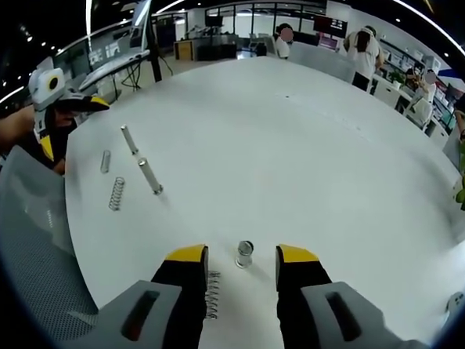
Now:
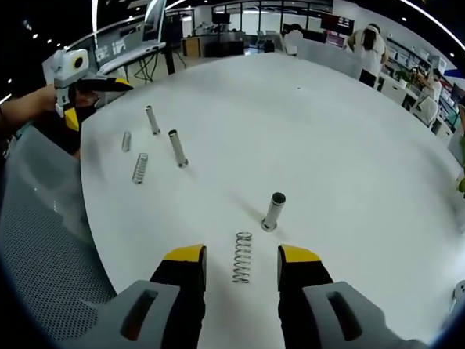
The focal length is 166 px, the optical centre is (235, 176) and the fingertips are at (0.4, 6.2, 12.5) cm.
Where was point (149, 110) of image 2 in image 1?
[125, 131]
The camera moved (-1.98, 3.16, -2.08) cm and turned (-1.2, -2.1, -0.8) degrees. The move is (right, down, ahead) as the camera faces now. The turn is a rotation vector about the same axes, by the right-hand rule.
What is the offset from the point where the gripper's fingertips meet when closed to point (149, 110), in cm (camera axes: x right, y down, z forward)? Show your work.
Same point in image 1: (125, 131)
Lens distortion: large, but it has little effect on this depth
Corrected for the turn = (125, 131) rotated by (1.2, 2.1, 0.8) degrees = (134, 127)
Disparity in y = 127 - 110 = 17 px
Pixels from centre = 127 - 176 = -49 px
Depth = (focal length * move down - pixels from centre * move ahead) / disparity = (166 * 3.16 - (-49) * (-2.08)) / 17 = (524.56 - 101.92) / 17 = 422.64 / 17 = 24.9 cm
Right of the camera ≈ -15.3 cm
Down from the camera ≈ -11.5 cm
From the fingertips = (right, down, depth) - fingertips = (-15.3, -11.5, 24.9) - (0.4, 6.2, 12.5) = (-15.7, -17.7, 12.4) cm
Would the fingertips close on that exact spot? no
